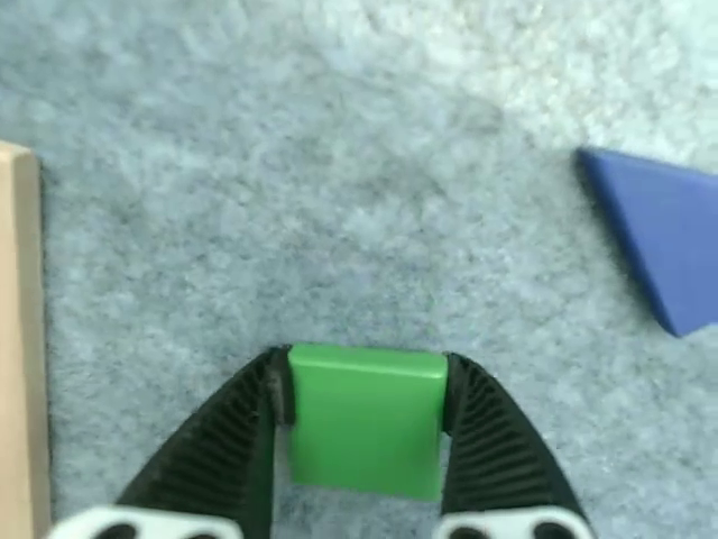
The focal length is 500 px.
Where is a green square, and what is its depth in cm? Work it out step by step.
Position in the image: (370, 403)
Endpoints: (296, 418), (439, 426)
Span in pixels = √((439 − 296)² + (426 − 418)²) = 143 px
Actual span ≈ 3.2 cm
Depth = focal length × actual span ÷ span in pixels = 500 × 3.2 ÷ 143 = 11.2 cm
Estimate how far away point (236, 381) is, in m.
0.10
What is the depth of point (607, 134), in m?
0.10
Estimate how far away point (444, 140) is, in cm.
10.2
